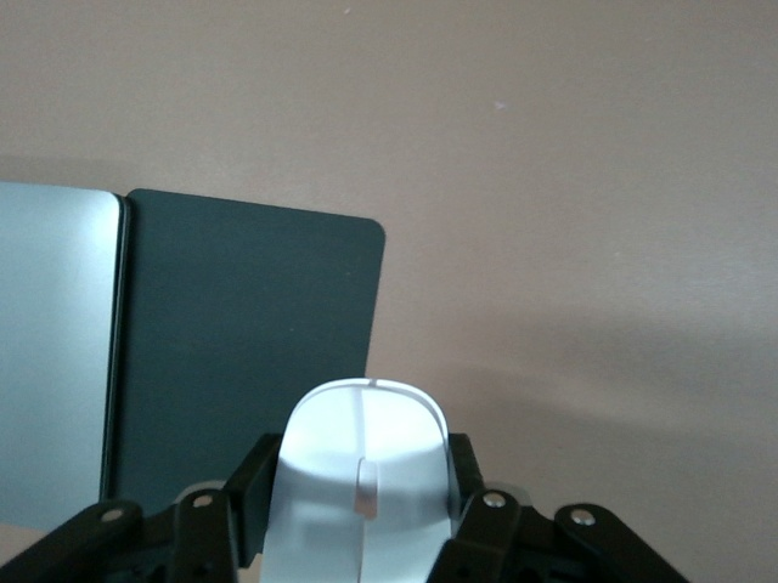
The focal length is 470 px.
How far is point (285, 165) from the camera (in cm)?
27.1
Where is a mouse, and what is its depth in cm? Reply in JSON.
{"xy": [364, 468], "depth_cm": 13.0}
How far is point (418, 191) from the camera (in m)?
0.26
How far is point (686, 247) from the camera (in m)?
0.25
